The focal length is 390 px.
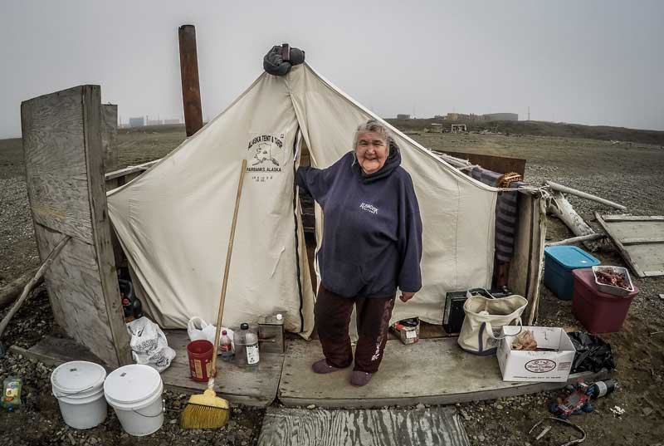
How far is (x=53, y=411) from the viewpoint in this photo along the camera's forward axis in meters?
2.86

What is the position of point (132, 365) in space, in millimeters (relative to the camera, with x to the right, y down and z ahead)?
(-1417, 1013, 2770)

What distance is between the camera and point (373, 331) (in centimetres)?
295

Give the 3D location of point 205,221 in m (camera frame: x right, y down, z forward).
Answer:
(-1.18, -0.02, 3.63)

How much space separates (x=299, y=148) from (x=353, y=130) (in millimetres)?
508

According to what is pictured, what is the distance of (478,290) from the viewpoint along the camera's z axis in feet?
12.3

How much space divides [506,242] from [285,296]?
7.28 ft

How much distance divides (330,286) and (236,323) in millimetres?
1396

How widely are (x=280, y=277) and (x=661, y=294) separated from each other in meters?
4.70

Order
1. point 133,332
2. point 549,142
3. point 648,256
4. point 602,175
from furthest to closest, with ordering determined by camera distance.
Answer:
point 549,142 → point 602,175 → point 648,256 → point 133,332

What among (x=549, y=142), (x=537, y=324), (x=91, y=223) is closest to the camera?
(x=91, y=223)

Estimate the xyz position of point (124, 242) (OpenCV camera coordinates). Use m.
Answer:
(-1.97, 0.19, 3.71)

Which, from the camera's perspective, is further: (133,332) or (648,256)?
(648,256)

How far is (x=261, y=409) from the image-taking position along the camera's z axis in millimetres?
2945

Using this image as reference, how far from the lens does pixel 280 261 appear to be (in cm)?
364

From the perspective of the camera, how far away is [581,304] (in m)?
4.08

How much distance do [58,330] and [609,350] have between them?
5005mm

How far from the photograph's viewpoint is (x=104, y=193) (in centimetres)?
278

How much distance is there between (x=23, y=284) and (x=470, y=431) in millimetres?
4868

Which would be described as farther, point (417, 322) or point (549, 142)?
point (549, 142)

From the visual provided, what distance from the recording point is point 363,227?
8.45 feet

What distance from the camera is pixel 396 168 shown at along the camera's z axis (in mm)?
2682
